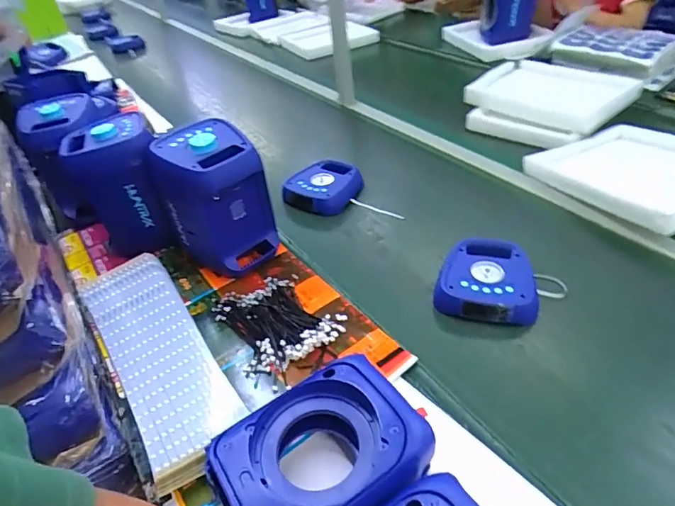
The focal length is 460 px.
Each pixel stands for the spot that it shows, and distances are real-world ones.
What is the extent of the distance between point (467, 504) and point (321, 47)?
1.548 m

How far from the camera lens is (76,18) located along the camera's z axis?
2.004 meters

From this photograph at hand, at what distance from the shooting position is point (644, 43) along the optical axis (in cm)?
116.0

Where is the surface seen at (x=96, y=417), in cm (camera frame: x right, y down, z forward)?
(-34.6, 23.6, 65.4)

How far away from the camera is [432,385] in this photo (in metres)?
0.651

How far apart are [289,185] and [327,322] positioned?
409mm

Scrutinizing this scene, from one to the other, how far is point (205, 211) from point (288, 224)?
279mm

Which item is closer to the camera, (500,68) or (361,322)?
(361,322)

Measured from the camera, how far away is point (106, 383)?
2.385ft

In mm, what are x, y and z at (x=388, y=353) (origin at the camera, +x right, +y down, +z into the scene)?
(76, 152, 685)

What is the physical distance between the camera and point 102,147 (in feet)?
2.530

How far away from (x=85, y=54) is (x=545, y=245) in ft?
5.759

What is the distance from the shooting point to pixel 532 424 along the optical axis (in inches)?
24.23

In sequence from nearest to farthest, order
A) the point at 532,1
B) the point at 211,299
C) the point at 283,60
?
the point at 211,299 < the point at 532,1 < the point at 283,60

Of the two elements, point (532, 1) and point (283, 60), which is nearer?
point (532, 1)

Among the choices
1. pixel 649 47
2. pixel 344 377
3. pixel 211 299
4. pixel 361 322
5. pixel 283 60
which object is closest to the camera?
pixel 344 377

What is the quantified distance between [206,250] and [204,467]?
1.278 feet

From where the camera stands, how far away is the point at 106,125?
2.604ft

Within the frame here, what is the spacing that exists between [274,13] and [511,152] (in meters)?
1.215

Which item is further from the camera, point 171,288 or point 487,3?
point 487,3

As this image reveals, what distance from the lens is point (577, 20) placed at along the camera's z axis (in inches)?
50.47

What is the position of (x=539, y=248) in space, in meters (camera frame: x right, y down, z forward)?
(0.416, -0.010, 0.940)

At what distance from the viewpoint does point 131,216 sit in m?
0.862
